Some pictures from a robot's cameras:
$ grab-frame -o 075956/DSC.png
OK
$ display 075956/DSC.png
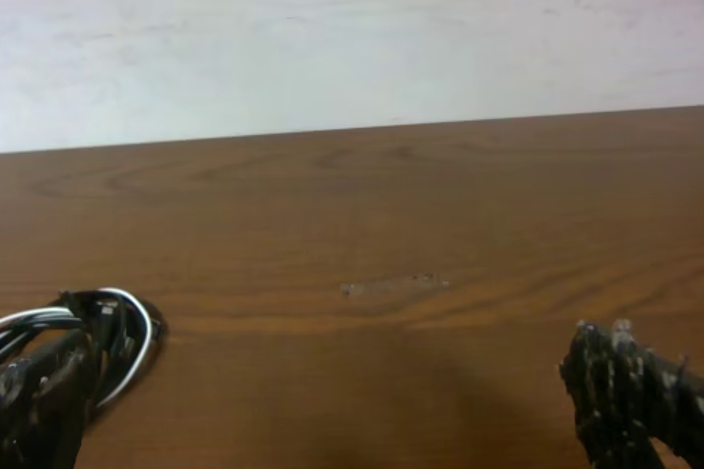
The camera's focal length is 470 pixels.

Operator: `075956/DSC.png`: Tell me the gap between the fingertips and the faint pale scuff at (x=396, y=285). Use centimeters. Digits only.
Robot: 27.1
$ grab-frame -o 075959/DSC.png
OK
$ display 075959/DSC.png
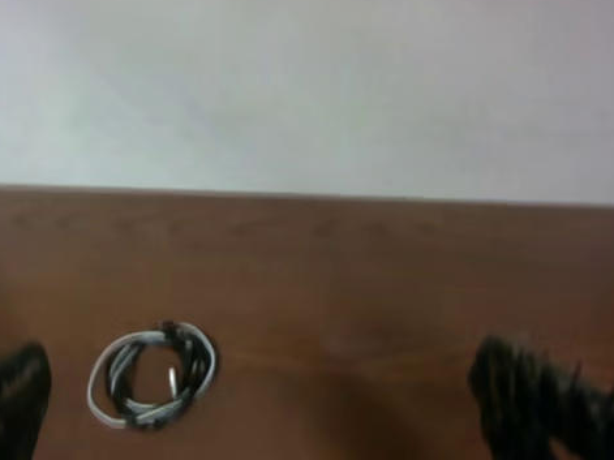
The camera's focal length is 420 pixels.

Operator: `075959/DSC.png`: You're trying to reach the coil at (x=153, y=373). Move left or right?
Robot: left
